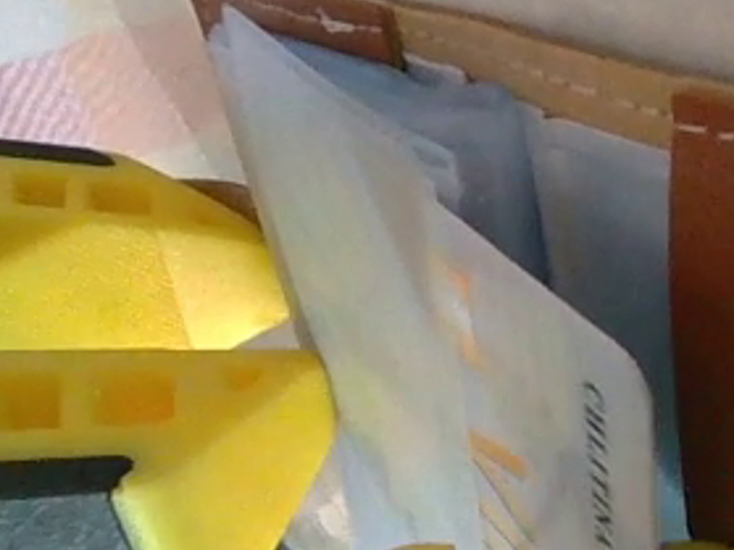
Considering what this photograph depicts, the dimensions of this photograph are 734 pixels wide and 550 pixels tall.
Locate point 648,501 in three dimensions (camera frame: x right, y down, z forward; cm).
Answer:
(2.1, 1.7, 7.6)

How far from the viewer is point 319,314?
0.471 feet

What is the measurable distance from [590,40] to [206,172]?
0.13m

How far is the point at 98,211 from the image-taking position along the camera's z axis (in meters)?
0.18

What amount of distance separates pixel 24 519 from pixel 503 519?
0.05m

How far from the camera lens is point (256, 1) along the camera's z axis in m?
0.14

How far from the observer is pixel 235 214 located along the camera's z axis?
18.1 cm

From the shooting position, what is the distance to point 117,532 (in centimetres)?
12.3

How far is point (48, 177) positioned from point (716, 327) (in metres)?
0.13

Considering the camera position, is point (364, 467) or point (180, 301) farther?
point (180, 301)

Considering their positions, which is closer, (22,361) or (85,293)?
(22,361)

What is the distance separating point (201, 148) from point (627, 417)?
14.4 cm

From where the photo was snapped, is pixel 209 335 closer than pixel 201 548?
No

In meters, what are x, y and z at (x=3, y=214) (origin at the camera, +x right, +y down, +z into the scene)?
(-0.054, -0.009, 0.166)

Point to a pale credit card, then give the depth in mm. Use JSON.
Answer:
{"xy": [553, 467], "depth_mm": 89}

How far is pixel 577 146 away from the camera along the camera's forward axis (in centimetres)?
8.8

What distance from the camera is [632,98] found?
8.0 centimetres

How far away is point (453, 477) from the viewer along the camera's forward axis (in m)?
0.12
